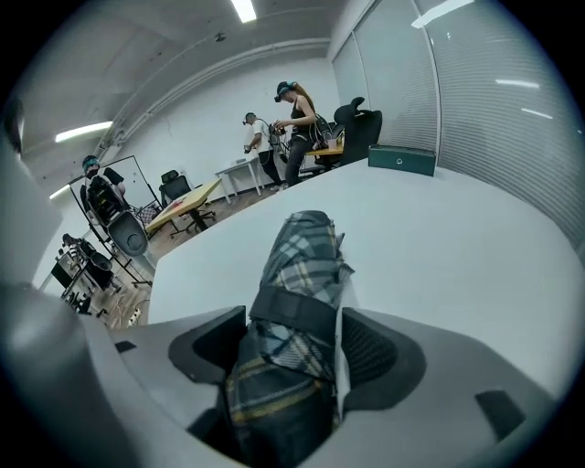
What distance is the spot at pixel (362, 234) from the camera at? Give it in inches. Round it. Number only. 8
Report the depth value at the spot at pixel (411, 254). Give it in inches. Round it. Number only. 6
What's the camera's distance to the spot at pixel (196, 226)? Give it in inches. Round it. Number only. 82
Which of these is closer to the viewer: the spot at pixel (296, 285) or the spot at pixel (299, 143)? spot at pixel (296, 285)
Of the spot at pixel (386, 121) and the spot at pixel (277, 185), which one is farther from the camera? spot at pixel (277, 185)
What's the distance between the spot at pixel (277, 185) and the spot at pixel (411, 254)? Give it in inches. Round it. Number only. 110
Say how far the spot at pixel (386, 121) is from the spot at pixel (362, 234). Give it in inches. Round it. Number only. 69
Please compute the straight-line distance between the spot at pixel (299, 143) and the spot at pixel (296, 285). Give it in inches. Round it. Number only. 61
